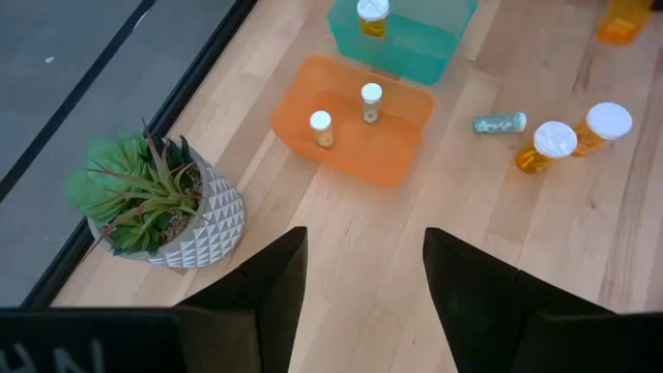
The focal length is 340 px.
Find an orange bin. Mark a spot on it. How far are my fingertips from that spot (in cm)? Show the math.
Where the fingertips would meet: at (365, 248), depth ≈ 11.0 cm
Orange bin: at (371, 153), depth ≈ 47.5 cm
Ahead = object depth - fingertip depth = 47.5 - 11.0 = 36.5 cm
Right of the fingertips ≈ 4.2 cm
Down from the fingertips ≈ -7.0 cm
Distance = √(ahead² + right² + down²) = √(36.5² + 4.2² + (-7.0)²) = 37.4 cm
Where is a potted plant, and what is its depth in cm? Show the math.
Location: (157, 201)
Edge pixels: (145, 260), (166, 140)
Size in pixels = √((166 - 145)² + (260 - 140)²) = 122 px
Actual size ≈ 12.1 cm
Distance = focal length × actual size / size in pixels = 340 × 12.1 / 122 = 33.7 cm
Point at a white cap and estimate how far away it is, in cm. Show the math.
Location: (608, 117)
Edge pixels: (594, 105), (623, 134)
Size in pixels = √((623 - 594)² + (134 - 105)²) = 41 px
Actual size ≈ 4.5 cm
Distance = focal length × actual size / size in pixels = 340 × 4.5 / 41 = 37.3 cm
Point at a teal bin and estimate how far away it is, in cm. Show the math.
Location: (427, 22)
Edge pixels: (336, 42), (459, 42)
Size in pixels = 459 - 336 = 123 px
Actual size ≈ 18.6 cm
Distance = focal length × actual size / size in pixels = 340 × 18.6 / 123 = 51.4 cm
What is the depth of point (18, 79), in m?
1.685
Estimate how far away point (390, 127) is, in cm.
48.6
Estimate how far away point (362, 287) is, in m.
0.418
